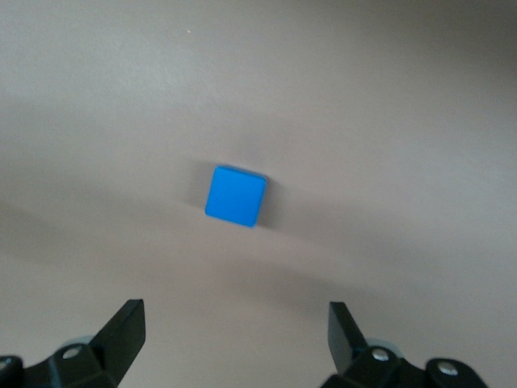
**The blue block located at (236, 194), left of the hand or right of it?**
left

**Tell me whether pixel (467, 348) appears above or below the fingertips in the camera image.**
below

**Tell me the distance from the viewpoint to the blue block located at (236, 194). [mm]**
298 mm

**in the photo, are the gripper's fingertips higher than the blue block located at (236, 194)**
no

